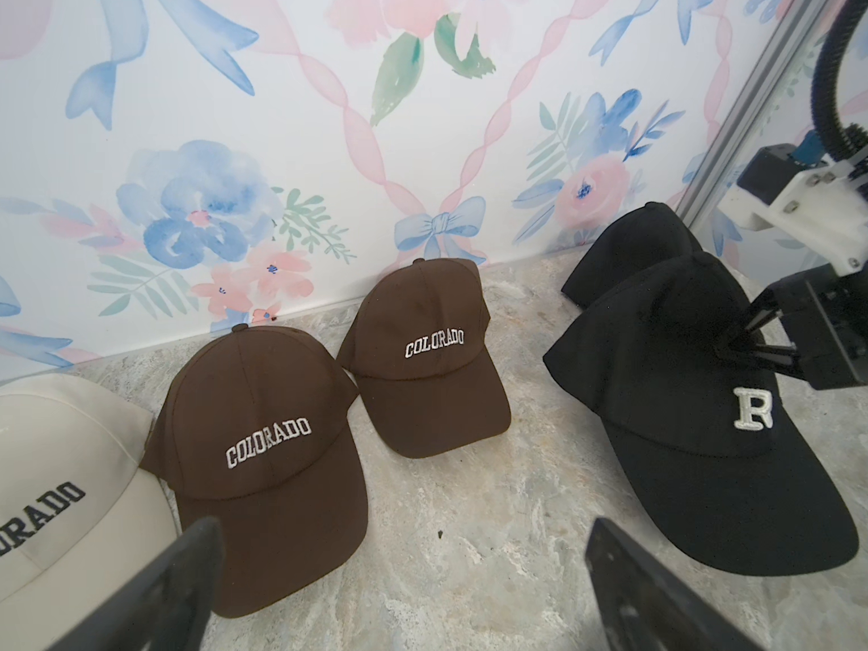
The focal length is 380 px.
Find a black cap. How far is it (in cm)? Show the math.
Pixel: (729, 479)
Edge pixels: (634, 490), (778, 391)
Size in the image = √((778 − 634)² + (490 − 391)²) = 175 px
Physical size ≈ 13.3 cm
Distance = focal length × physical size ÷ size in the image = 380 × 13.3 ÷ 175 = 28.9 cm
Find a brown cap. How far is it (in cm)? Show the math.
Pixel: (415, 356)
Edge pixels: (397, 270), (442, 452)
Size in the image = √((442 − 397)² + (452 − 270)²) = 187 px
Physical size ≈ 19.4 cm
Distance = focal length × physical size ÷ size in the image = 380 × 19.4 ÷ 187 = 39.4 cm
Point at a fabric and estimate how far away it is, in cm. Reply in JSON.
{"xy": [7, 510], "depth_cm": 27.1}
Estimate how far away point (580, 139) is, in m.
0.548
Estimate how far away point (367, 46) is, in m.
0.383
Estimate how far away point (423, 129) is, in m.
0.457
